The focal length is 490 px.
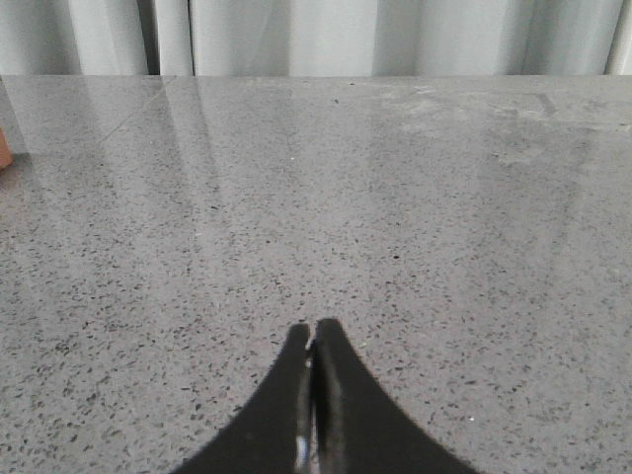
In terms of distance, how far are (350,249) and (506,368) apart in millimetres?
106

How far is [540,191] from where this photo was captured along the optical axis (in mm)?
340

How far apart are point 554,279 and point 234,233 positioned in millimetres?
178

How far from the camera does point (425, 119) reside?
47.6cm

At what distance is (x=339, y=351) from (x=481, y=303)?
0.527ft

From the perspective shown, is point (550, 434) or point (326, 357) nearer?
point (326, 357)

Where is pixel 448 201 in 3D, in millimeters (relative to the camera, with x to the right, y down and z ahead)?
(91, -16, 327)

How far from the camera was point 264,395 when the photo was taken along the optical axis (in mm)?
81

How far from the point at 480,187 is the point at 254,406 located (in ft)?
0.992

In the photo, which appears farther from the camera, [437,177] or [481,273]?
[437,177]

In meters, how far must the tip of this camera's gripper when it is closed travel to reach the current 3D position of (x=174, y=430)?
0.090

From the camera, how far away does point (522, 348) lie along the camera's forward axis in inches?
8.29

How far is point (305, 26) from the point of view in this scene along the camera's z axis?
609 millimetres

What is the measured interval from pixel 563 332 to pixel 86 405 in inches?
7.93

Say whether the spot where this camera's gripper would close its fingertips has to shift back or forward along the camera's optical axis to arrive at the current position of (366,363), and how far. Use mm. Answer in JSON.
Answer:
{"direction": "forward", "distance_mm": 86}

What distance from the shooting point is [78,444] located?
17.2 cm

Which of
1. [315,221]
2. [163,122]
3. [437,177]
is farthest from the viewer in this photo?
[163,122]

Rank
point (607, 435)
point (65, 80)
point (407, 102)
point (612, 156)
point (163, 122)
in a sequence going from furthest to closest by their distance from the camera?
point (65, 80)
point (407, 102)
point (163, 122)
point (612, 156)
point (607, 435)

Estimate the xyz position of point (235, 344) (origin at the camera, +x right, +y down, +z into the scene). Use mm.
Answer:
(-34, 52, 213)

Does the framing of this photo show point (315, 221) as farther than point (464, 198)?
No

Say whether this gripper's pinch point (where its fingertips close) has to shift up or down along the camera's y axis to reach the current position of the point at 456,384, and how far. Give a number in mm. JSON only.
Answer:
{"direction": "down", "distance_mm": 31}

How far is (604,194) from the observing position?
0.335 m

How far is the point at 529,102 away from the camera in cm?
52.0

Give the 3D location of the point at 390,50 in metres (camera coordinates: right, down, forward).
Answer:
(0.098, -0.221, 0.619)

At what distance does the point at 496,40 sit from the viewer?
1.999ft

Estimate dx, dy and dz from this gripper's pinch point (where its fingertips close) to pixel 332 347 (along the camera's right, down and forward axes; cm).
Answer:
(0.1, -0.8, -1.9)

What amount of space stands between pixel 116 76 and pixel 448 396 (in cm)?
59.2
